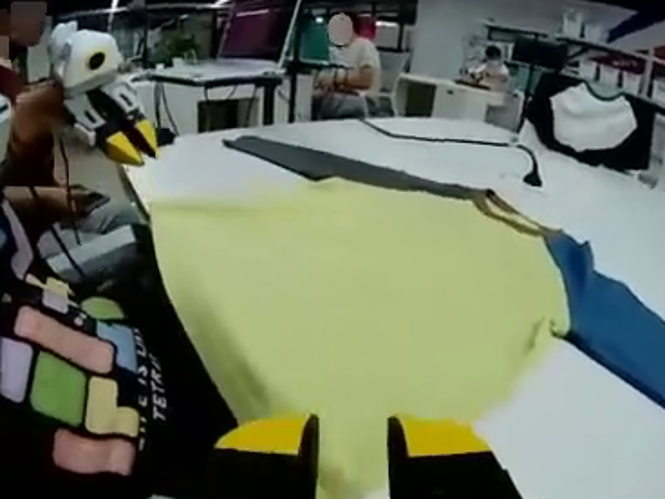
The range from the camera to pixel (165,71) is 100.6 cm.
The range from the camera to pixel (528,373) is 22.4 cm.
The range from the camera to pixel (445,362) is 23.5 cm.
